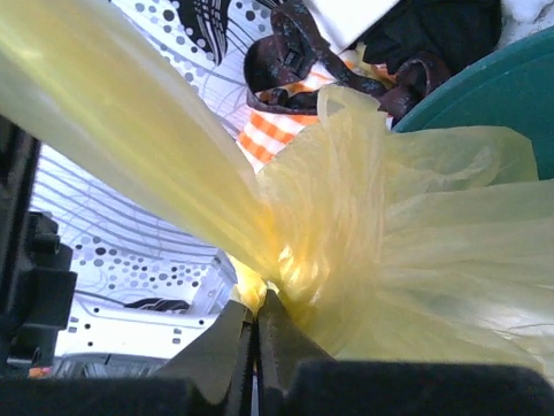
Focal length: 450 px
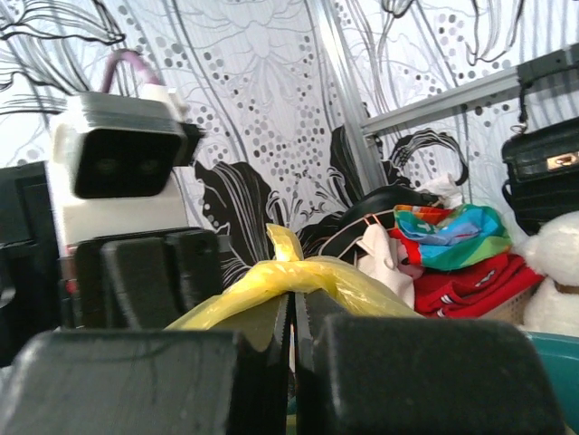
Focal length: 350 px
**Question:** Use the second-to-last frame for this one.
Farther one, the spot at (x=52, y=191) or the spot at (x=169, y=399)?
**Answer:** The spot at (x=52, y=191) is the more distant one.

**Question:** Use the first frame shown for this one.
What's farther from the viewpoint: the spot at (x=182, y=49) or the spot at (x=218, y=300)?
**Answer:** That would be the spot at (x=218, y=300).

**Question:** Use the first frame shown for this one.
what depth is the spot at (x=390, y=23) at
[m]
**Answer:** Around 0.570 m.

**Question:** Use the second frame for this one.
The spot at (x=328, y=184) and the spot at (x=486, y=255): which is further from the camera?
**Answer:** The spot at (x=328, y=184) is farther.

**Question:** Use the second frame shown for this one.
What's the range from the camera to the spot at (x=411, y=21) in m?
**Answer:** It's 0.659 m away.

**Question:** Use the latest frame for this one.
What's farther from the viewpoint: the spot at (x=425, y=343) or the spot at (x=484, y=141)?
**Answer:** The spot at (x=484, y=141), by depth.

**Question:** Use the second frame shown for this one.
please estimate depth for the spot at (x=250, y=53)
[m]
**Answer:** The depth is 0.718 m.

